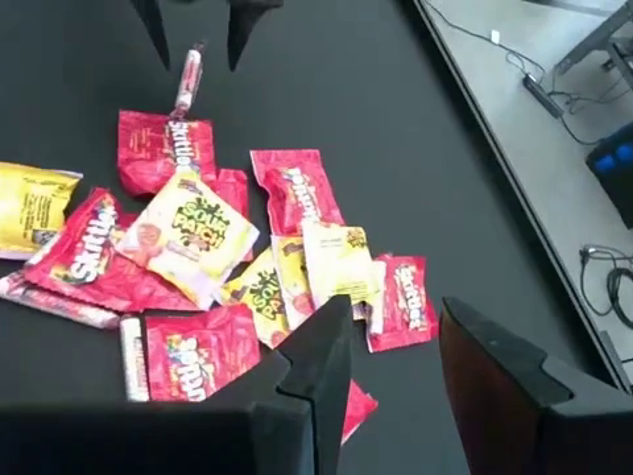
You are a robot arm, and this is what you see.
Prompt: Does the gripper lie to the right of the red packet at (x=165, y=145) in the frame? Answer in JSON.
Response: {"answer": true}

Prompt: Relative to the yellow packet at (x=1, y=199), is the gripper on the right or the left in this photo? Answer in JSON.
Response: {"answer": "right"}

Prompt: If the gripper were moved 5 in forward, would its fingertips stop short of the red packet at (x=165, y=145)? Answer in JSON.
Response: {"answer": true}

